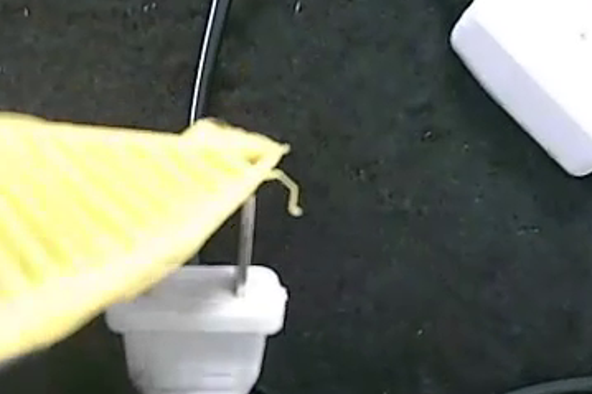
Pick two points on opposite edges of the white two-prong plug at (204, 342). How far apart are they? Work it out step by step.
Actual span ≈ 2.8 cm
Endpoints: (134, 382), (287, 297)
Apparent span = √((287 - 134)² + (382 - 297)²) = 175 px
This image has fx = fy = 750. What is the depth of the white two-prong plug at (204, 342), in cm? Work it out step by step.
Depth = focal length × actual span / apparent span = 750 × 2.8 / 175 = 12.0 cm
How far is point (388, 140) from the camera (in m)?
0.18
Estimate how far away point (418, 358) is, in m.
0.18
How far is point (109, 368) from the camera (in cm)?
16.9
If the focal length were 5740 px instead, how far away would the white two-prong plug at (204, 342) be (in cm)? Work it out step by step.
Depth = focal length × actual span / apparent span = 5740 × 2.8 / 175 = 91.8 cm
